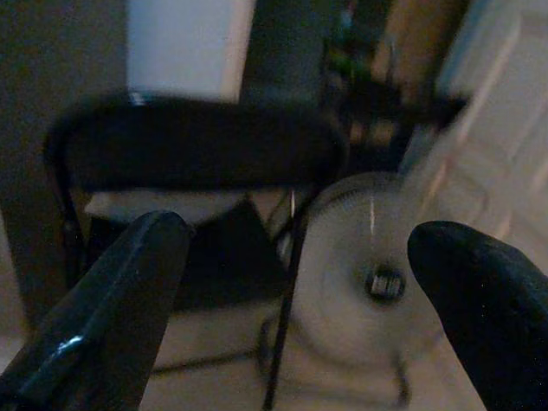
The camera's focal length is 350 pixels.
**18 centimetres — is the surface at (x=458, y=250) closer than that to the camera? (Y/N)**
Y

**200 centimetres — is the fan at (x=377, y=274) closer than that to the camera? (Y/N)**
Y

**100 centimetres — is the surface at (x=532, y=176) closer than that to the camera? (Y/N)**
Y

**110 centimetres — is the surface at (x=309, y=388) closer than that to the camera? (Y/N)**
Y

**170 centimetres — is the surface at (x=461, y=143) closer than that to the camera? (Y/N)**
Y

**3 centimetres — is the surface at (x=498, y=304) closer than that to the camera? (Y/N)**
N

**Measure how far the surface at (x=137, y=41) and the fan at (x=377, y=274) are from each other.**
Estimated: 83.8 centimetres.

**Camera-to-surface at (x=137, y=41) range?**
92.3 centimetres, roughly.

